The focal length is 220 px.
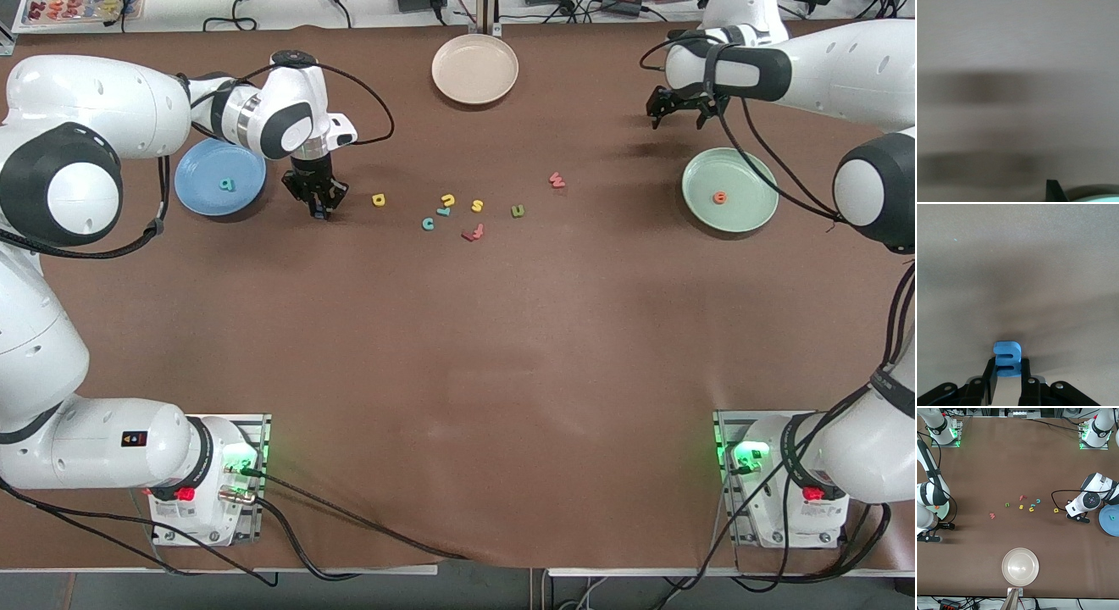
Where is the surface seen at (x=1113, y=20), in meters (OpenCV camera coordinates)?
(0.082, -0.070, 0.201)

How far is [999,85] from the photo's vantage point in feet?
0.654

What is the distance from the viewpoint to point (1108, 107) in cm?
21.2

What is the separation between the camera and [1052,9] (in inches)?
7.64

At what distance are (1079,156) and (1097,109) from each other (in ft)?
0.153

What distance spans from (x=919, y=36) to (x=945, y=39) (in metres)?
0.023

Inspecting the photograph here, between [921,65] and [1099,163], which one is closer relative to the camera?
[921,65]

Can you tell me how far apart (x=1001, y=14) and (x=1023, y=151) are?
0.407 ft

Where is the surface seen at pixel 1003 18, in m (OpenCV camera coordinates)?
(-0.013, -0.071, 0.191)

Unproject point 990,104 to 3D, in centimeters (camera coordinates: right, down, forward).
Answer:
(-2.5, 0.3, 20.1)

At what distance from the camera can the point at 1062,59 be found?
20.1 centimetres

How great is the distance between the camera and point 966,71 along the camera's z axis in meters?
0.194

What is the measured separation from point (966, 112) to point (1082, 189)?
0.133 metres

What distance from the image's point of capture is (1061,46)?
199mm

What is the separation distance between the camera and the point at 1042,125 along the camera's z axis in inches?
8.20

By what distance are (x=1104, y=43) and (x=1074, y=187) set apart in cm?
13.7

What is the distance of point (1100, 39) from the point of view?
20.2 centimetres

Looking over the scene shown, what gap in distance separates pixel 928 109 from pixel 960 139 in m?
0.040

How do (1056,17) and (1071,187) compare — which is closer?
(1056,17)

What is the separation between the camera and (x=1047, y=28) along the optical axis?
19.6cm
